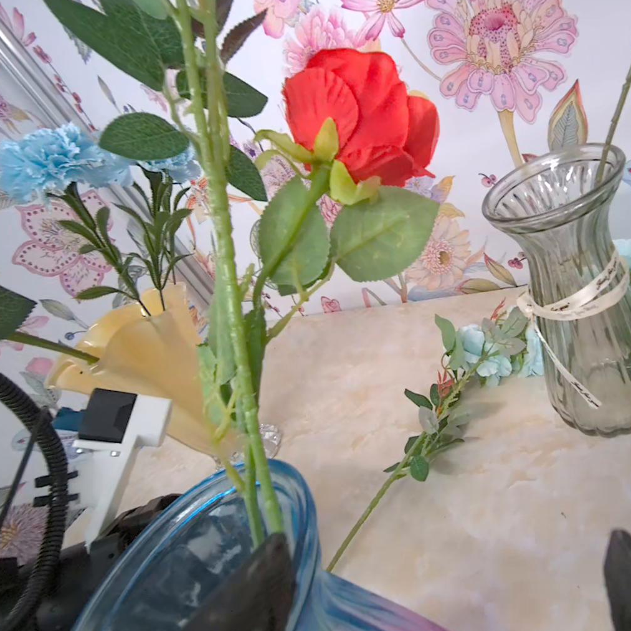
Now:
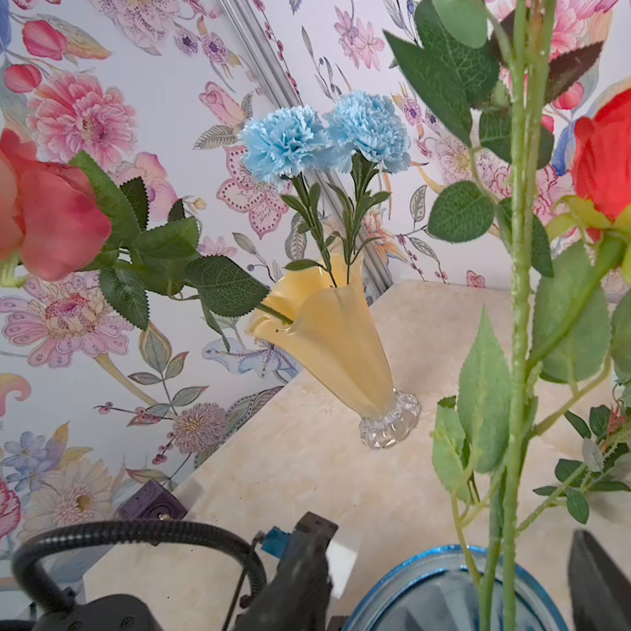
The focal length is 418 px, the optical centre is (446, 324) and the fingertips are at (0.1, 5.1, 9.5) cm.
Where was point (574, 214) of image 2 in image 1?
[278, 148]
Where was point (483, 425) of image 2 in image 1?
[220, 337]
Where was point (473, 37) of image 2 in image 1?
[158, 10]
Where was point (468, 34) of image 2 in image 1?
[155, 8]
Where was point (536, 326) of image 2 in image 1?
[264, 249]
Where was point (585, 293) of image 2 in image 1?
[302, 213]
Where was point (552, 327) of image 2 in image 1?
[279, 247]
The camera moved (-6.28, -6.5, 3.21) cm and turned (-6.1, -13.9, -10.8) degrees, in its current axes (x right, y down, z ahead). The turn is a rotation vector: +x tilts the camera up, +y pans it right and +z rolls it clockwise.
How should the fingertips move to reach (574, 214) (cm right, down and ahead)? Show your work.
In image 1: (278, 148)
Lens distortion: small
Corrected for the turn = (278, 148) rotated by (6.1, 13.9, 10.8) degrees = (420, 85)
Disparity in x = 420 - 574 = -154 px
Pixels from centre = 420 - 446 = -26 px
Depth = (focal length · move right - pixels from centre · move ahead) / disparity = (418 · (-6.28) - (-26) · 3.21) / (-154) = (-2625.04 - (-83.46)) / (-154) = -2541.58 / (-154) = 16.5 cm
Right of the camera ≈ 5.1 cm
Down from the camera ≈ -4.1 cm
From the fingertips = (right, down, depth) - fingertips = (5.1, -4.1, 16.5) - (0.1, 5.1, 9.5) = (5.0, -9.2, 7.0) cm
Between the fingers? no
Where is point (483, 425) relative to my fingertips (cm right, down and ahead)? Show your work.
In image 1: (220, 337)
Lens distortion: small
Corrected for the turn = (220, 337) rotated by (6.1, 13.9, 10.8) degrees = (342, 263)
Disparity in y = 263 - 425 = -162 px
Pixels from centre = 263 - 324 = -61 px
Depth = (focal length · move down - pixels from centre · move ahead) / disparity = (418 · (-6.5) - (-61) · 3.21) / (-162) = (-2717 - (-195.81)) / (-162) = -2521.19 / (-162) = 15.6 cm
Right of the camera ≈ 1.4 cm
Down from the camera ≈ 3.5 cm
From the fingertips = (right, down, depth) - fingertips = (1.4, 3.5, 15.6) - (0.1, 5.1, 9.5) = (1.3, -1.6, 6.1) cm
Between the fingers? no
